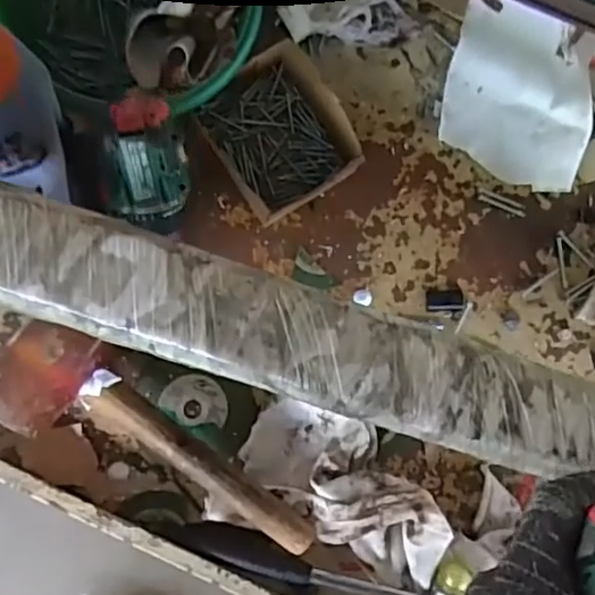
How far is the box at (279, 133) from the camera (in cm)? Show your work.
Opposite edges: (243, 66), (325, 192)
True size ≈ 13.3 cm
Size in pixels = √((325 − 243)² + (192 − 66)²) = 150 px
Focal length ≈ 650 px
Depth = focal length × true size / size in pixels = 650 × 13.3 / 150 = 57.6 cm
